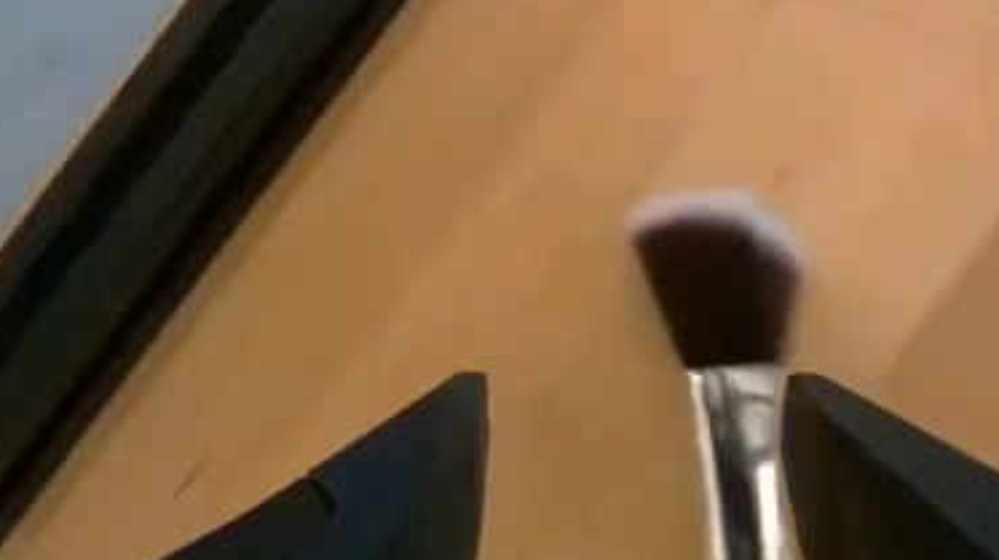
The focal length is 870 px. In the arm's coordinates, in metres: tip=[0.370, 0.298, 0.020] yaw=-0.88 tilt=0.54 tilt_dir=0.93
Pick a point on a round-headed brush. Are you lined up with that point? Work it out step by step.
Round-headed brush: at (735, 443)
Going straight down, the gripper lands at: (634, 417)
Gap right in the image ~ 0.015 m
Gap up in the image ~ -0.004 m
Image right, in the arm's axes = (cos(yaw), sin(yaw)) = (cos(-0.88), sin(-0.88)) = (0.637, -0.771)
Image up, in the arm's axes = (-sin(yaw), cos(yaw)) = (0.771, 0.637)
Move = gap right * image right + gap up * image up = 0.015 * (0.637, -0.771) + (-0.004) * (0.771, 0.637) = (0.006, -0.014) m
Target = tip + move = (0.370, 0.298) + (0.006, -0.014) = (0.376, 0.284) m
Length of the move = sqrt(0.006**2 + (-0.014)**2) = 0.015 m
Lined up (within 0.02 m)? 0.015 < 0.02, so yes
